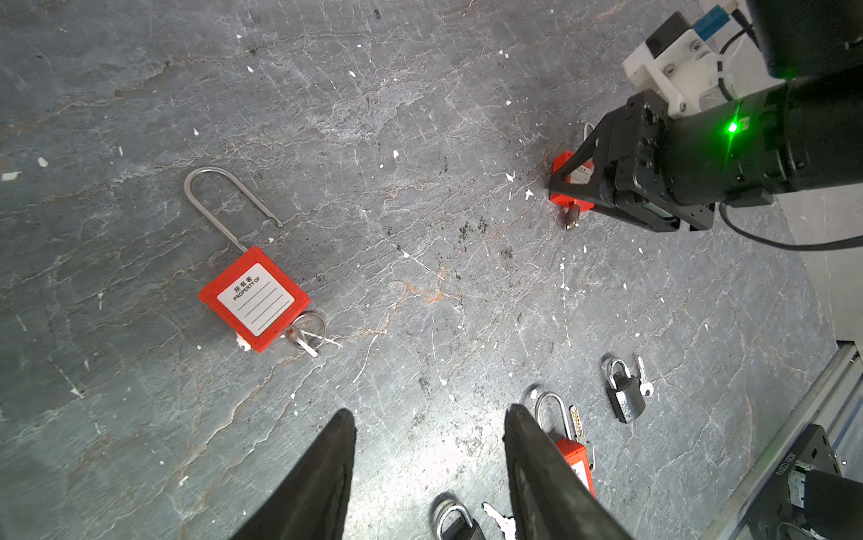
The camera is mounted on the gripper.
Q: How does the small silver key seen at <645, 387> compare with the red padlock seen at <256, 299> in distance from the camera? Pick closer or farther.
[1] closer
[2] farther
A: 2
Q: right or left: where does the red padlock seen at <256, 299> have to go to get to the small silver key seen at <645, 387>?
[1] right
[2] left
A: 1
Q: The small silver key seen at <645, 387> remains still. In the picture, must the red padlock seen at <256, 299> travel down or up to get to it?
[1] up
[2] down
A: 2
